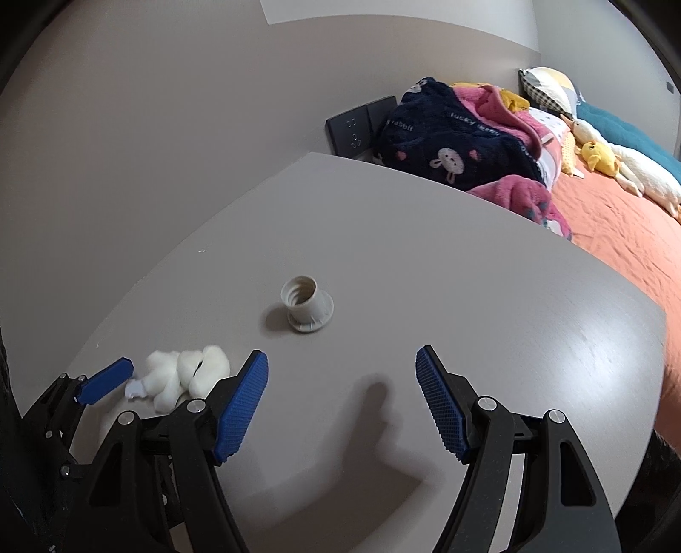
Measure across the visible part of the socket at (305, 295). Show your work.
Actual span ~ 3.7 cm
Edges: (299, 275), (317, 330)
Span in the image = sqrt((317 - 299)**2 + (330 - 275)**2) = 58 px
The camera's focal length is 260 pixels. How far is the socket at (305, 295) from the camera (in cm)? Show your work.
Distance = focal length * actual span / span in the image = 260 * 3.7 / 58 = 16.6 cm
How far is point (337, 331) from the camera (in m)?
0.166
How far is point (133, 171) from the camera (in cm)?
20.3
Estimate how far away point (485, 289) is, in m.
0.158
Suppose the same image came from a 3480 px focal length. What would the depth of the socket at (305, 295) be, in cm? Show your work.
Distance = focal length * actual span / span in the image = 3480 * 3.7 / 58 = 222.0 cm
